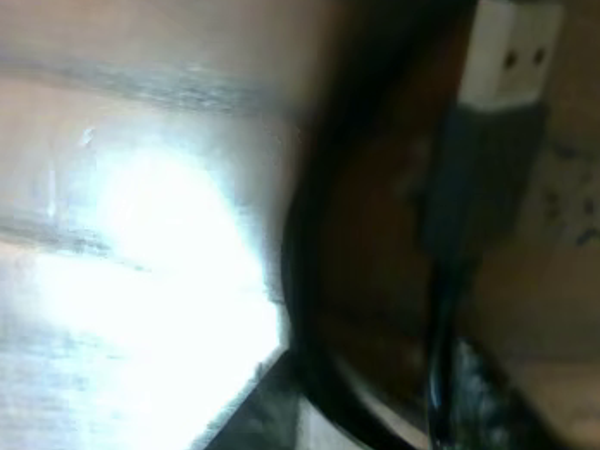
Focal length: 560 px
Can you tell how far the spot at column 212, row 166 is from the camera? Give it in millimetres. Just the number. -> 86
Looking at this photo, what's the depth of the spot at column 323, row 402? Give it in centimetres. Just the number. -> 10
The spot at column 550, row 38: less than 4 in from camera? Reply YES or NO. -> YES
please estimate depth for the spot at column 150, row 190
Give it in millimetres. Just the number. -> 89
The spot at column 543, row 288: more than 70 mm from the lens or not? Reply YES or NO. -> YES
